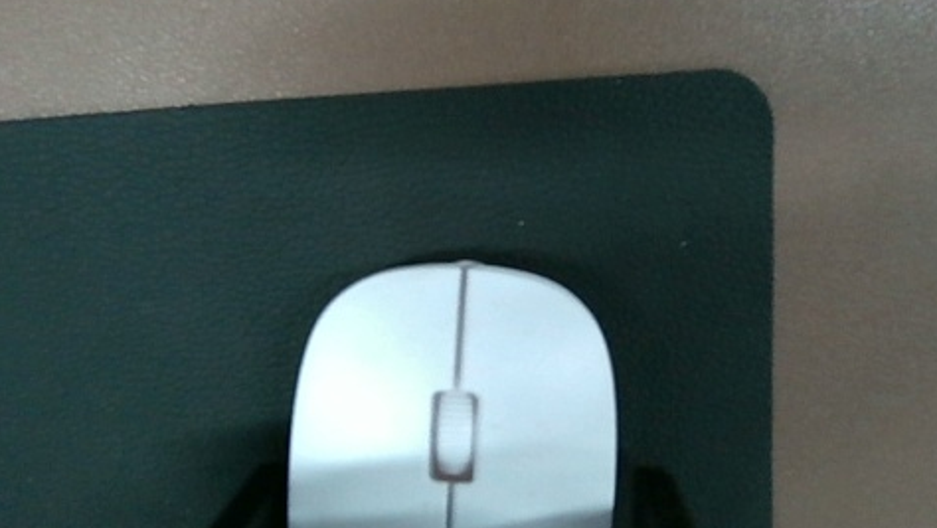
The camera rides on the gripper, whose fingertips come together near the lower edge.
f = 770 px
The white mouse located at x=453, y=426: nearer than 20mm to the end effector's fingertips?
No
